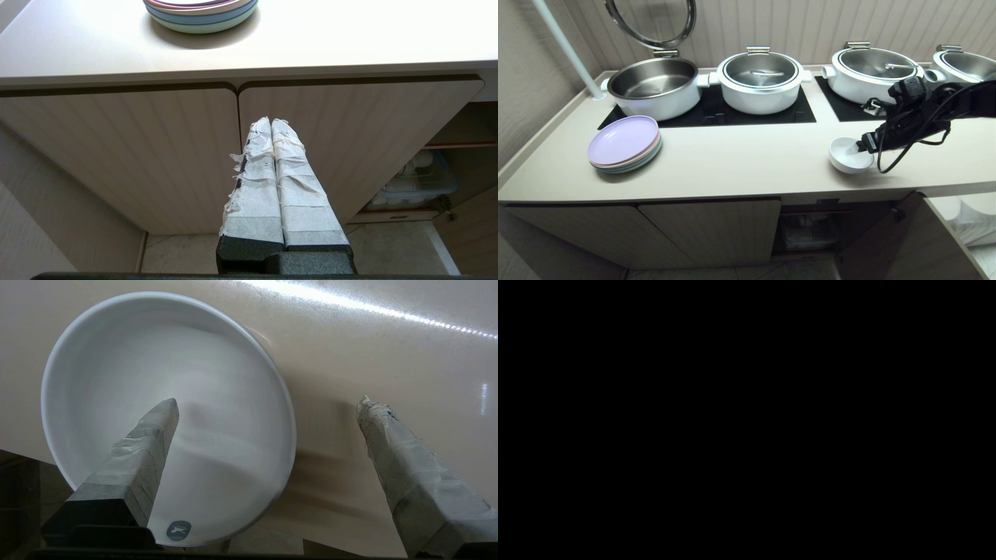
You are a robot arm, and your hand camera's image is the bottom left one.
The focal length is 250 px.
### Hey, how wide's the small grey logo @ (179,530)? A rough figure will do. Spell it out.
One centimetre.

